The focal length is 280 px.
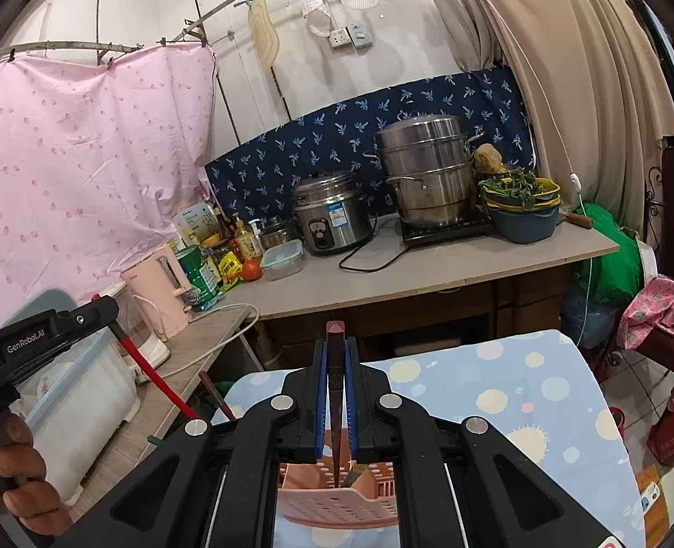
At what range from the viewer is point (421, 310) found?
739mm

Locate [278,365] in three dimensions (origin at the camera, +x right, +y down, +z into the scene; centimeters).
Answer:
(-20.5, 32.1, 92.6)

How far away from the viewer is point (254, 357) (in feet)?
2.604

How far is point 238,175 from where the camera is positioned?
1175 mm

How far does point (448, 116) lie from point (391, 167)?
234 mm

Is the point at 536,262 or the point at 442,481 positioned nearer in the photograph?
the point at 442,481

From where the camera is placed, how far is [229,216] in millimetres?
1265

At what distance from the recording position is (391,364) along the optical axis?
0.465m

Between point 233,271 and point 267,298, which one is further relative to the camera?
point 233,271

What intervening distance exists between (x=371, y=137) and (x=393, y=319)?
70.7 cm

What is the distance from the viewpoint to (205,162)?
1174mm

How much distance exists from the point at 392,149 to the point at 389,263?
1.060 feet

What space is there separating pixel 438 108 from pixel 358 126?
329mm

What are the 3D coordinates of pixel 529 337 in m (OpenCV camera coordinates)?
(0.337, 0.109, 0.391)

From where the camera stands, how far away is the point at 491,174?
757 mm

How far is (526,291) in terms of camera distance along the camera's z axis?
67.4 cm

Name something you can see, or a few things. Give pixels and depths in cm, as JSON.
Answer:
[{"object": "dark maroon chopstick", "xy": [336, 404], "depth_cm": 11.7}, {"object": "blue dotted table", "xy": [537, 404], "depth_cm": 27.7}]

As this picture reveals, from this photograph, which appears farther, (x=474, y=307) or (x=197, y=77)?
(x=197, y=77)
